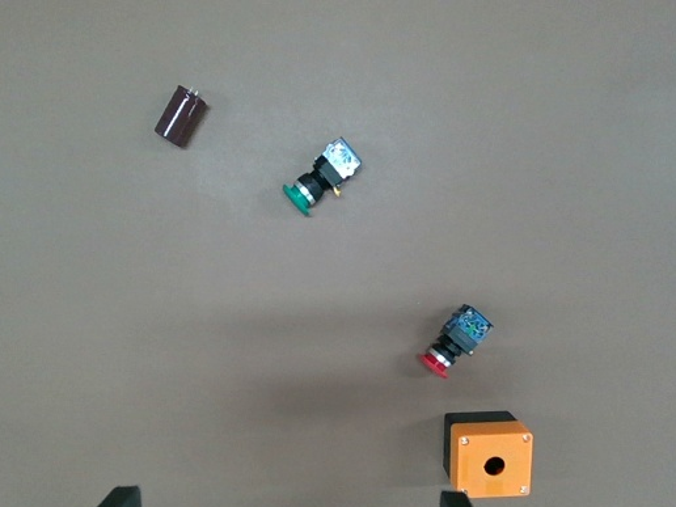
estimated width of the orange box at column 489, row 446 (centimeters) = 9.0
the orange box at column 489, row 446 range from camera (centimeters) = 52.1
